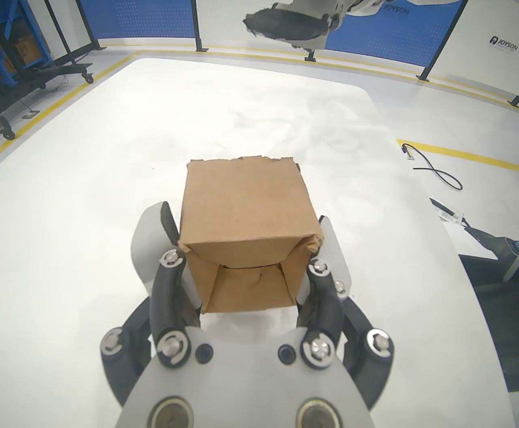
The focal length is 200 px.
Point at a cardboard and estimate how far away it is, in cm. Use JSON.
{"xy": [251, 232], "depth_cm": 10.0}
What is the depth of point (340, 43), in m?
2.178
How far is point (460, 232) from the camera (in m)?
0.532
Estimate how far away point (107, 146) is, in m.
0.269
